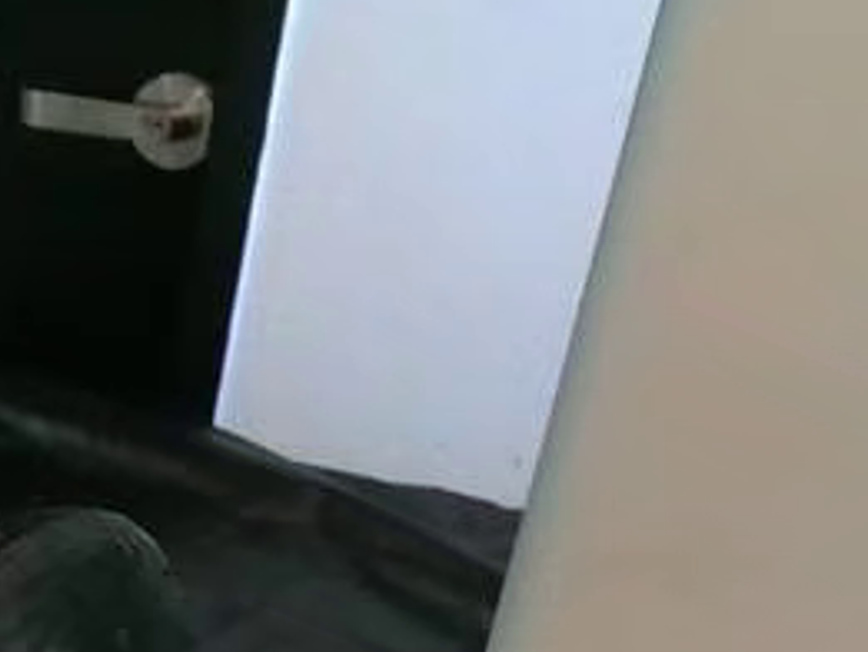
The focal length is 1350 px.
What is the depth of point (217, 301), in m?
0.842
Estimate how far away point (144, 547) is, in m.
0.092
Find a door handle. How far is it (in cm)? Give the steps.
Pixel: (167, 118)
Edge pixels: (24, 121), (211, 121)
Apparent size = 211 - 24 = 187 px
Real size ~ 12.3 cm
Depth = focal length * real size / apparent size = 1350 * 12.3 / 187 = 88.8 cm
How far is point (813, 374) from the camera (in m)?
0.078
